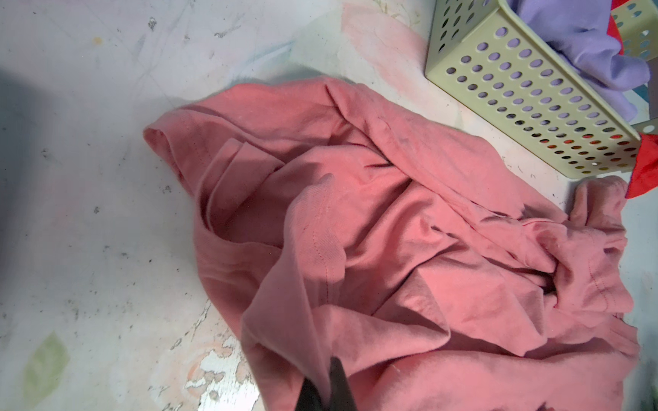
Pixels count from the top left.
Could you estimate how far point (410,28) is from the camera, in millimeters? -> 278
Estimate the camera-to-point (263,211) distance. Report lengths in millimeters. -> 175
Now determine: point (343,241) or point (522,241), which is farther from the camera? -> point (522,241)
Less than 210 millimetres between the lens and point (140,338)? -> Yes.
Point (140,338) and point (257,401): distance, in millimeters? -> 82
